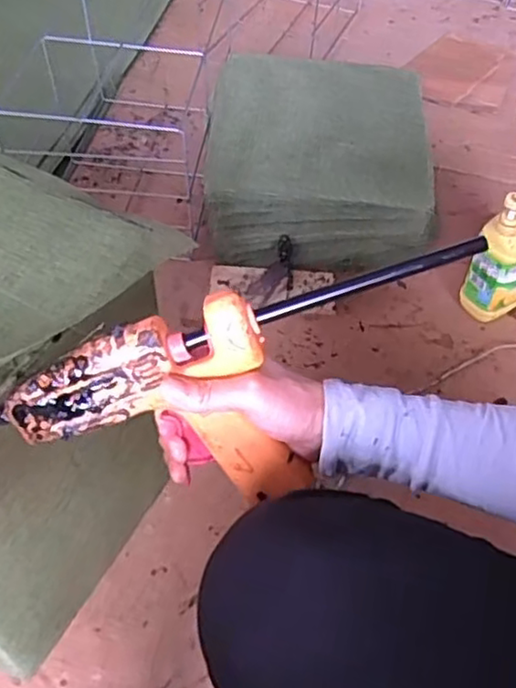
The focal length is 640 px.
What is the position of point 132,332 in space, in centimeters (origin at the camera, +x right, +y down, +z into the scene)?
(-7.5, -0.9, 40.5)

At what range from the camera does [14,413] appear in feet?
1.368

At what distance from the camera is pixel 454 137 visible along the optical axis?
1.260 metres

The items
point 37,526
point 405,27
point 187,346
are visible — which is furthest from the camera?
point 405,27

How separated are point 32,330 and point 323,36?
124.6 centimetres

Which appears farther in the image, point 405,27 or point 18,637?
point 405,27

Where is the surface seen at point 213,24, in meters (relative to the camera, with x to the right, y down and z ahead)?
(-0.110, -0.778, 1.472)

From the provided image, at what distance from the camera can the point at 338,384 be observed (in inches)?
16.76

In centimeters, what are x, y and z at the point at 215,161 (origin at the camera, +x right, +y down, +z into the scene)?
(-6.1, -26.7, 91.4)

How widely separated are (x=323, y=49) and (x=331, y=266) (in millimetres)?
706

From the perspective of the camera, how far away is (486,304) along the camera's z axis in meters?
0.951

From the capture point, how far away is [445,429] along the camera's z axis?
42.0cm

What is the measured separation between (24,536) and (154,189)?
753 mm

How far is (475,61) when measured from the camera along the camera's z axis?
4.698 ft

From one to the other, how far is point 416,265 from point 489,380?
0.599 meters

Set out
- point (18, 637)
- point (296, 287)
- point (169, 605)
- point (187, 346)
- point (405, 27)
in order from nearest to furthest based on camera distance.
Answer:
point (187, 346) → point (18, 637) → point (169, 605) → point (296, 287) → point (405, 27)

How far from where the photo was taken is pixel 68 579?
2.290 ft

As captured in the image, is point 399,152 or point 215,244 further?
point 215,244

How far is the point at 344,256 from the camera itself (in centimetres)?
104.8

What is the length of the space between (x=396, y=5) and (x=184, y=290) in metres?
1.158

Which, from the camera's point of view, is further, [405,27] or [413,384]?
[405,27]

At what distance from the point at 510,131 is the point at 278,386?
1.137 metres

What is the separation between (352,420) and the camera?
0.417m
